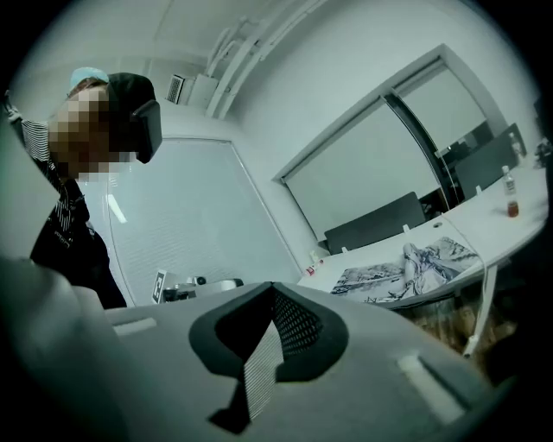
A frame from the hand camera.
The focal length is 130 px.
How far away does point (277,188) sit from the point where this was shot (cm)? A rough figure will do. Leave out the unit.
144

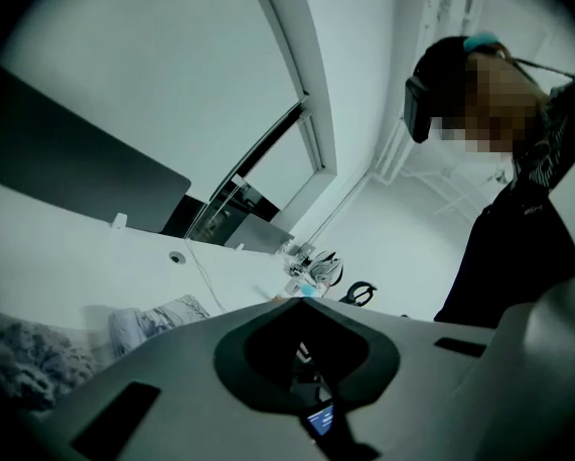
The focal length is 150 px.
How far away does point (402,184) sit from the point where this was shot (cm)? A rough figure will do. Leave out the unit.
240

